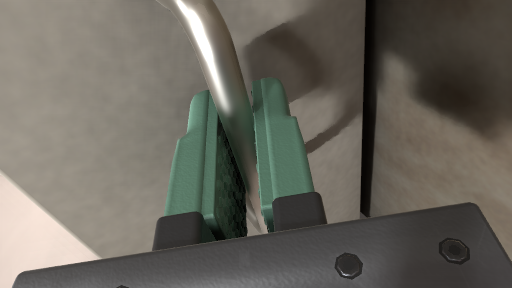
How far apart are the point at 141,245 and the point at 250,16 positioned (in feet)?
0.38

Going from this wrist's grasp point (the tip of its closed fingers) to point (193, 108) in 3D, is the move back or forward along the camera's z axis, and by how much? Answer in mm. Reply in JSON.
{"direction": "back", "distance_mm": 19}

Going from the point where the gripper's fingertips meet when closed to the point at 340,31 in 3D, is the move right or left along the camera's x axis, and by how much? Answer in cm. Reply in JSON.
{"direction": "right", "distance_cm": 4.2}

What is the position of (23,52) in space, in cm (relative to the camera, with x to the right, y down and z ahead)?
(-6.5, -2.6, 9.6)

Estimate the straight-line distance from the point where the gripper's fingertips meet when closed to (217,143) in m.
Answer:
0.03

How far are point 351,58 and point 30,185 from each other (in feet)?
0.49

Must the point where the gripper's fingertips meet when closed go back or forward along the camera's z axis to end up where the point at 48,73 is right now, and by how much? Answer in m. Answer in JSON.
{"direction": "back", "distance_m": 0.029}

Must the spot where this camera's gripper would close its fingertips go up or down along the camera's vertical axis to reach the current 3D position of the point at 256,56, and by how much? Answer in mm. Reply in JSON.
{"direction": "up", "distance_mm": 28}

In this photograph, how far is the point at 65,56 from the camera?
0.335 ft

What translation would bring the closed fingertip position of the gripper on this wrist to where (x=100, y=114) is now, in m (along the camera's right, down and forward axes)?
(-0.050, -0.002, -0.013)

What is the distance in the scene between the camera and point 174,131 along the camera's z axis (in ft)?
0.45

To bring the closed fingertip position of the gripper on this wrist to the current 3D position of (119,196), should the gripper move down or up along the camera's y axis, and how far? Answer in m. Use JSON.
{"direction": "down", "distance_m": 0.029}

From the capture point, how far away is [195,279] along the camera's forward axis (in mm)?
64

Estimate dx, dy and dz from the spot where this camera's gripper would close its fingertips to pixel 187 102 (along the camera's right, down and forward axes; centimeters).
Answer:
(-2.3, -0.8, 0.3)

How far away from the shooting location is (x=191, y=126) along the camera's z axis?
10.6 centimetres

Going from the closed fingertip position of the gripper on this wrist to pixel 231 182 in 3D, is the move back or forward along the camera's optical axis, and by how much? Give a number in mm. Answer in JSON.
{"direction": "back", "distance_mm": 22}

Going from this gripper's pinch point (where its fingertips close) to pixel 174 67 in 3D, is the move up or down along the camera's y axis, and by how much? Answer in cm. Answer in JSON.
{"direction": "up", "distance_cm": 2.0}

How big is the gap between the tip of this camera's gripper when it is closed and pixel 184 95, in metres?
0.03

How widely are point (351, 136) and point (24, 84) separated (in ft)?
0.56

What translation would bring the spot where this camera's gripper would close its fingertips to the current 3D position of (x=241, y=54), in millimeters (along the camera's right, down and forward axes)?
(-2, -27, 5)
